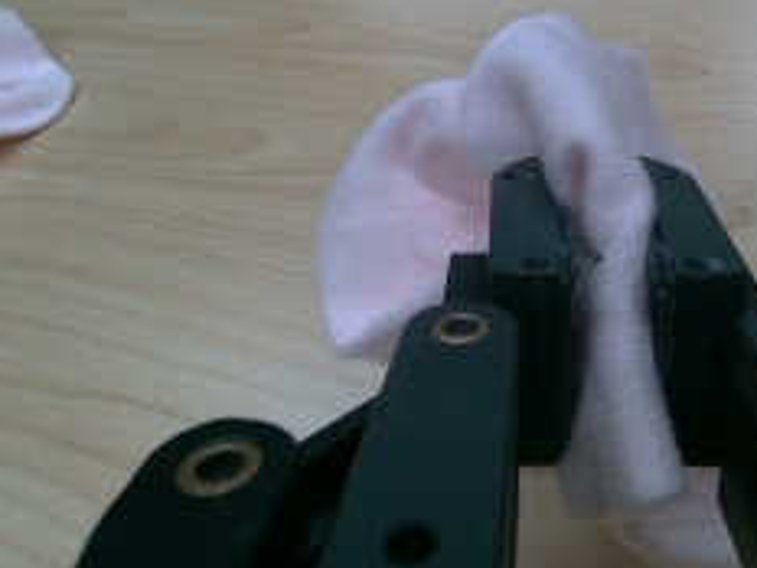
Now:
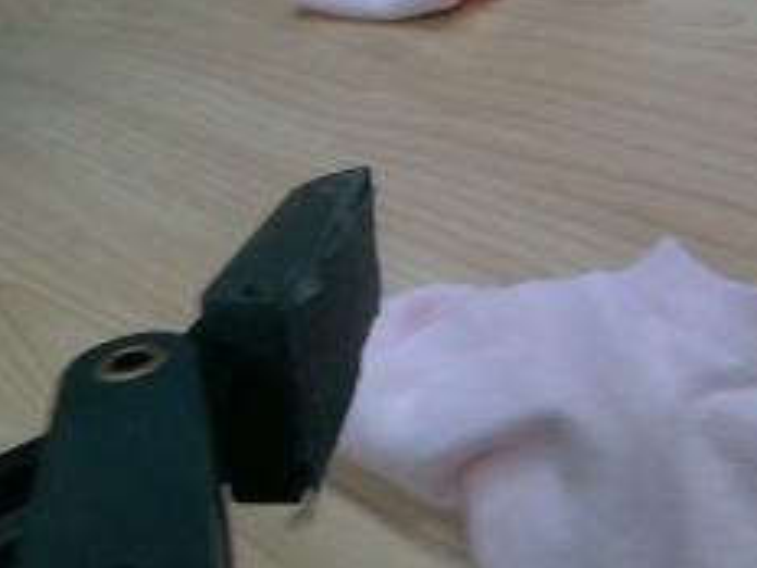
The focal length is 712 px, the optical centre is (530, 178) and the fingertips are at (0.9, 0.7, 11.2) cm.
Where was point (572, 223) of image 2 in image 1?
[2, 467]
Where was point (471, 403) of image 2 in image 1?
out of view
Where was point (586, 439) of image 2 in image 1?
out of view
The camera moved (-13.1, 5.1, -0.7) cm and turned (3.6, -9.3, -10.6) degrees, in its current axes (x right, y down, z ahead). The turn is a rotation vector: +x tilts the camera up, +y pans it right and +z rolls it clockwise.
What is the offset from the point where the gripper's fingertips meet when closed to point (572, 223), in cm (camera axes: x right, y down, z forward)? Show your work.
Same point in image 1: (2, 467)
Lens distortion: small
Corrected for the turn = (2, 467) rotated by (-3.6, 9.3, 10.6) degrees = (111, 402)
Disparity in x = 111 - 572 = -461 px
Pixels from centre = 111 - 530 = -419 px
Depth = (focal length * move right - pixels from centre * move ahead) / disparity = (712 * (-13.1) - (-419) * (-0.7)) / (-461) = (-9327.2 - 293.3) / (-461) = -9620.5 / (-461) = 20.9 cm
Right of the camera = (x - centre x) * depth / focal length = (572 - 530) * 20.9 / 712 = 1.2 cm
Down from the camera = (y - centre y) * depth / focal length = (223 - 178) * 20.9 / 712 = 1.3 cm
From the fingertips = (right, down, depth) - fingertips = (1.2, 1.3, 20.9) - (0.9, 0.7, 11.2) = (0.3, 0.6, 9.7) cm
Between the fingers? no
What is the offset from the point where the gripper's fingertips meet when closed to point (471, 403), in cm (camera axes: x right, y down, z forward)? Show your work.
Same point in image 1: out of view, so can't triangulate
Estimated depth: about 15.4 cm
Right of the camera = (x - centre x) * depth / focal length = (471 - 530) * 15.4 / 712 = -1.3 cm
Down from the camera = (y - centre y) * depth / focal length = (403 - 178) * 15.4 / 712 = 4.9 cm
From the fingertips = (right, down, depth) - fingertips = (-1.3, 4.9, 15.4) - (0.9, 0.7, 11.2) = (-2.2, 4.2, 4.2) cm
Between the fingers? no
